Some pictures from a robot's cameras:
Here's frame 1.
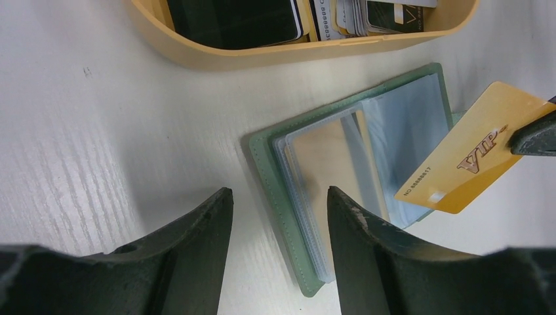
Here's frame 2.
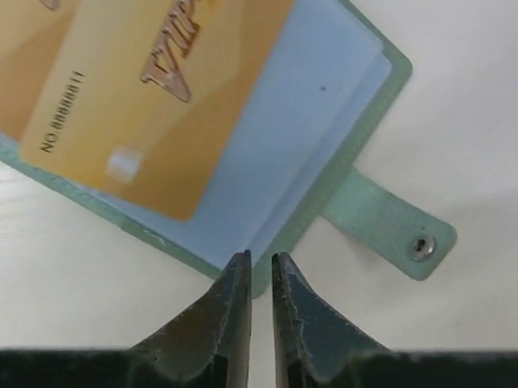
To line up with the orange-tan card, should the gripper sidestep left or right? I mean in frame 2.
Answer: Left.
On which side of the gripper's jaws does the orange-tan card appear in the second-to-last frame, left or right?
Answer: Right.
